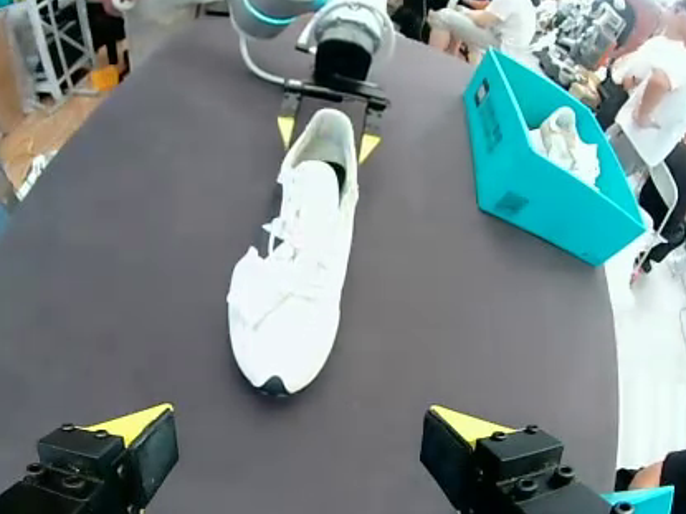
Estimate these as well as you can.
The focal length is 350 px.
- How far does the surface at [366, 468] lie from the point of view of this shot? Measure in cm.
- approximately 29.3 cm
- Compute the norm of the vector from the surface at [223, 240] to the surface at [290, 42]. Measure in cm.
- approximately 52.7 cm
- Tell me the distance from the viewpoint to the surface at [508, 437]. Measure in cm.
- approximately 7.8 cm
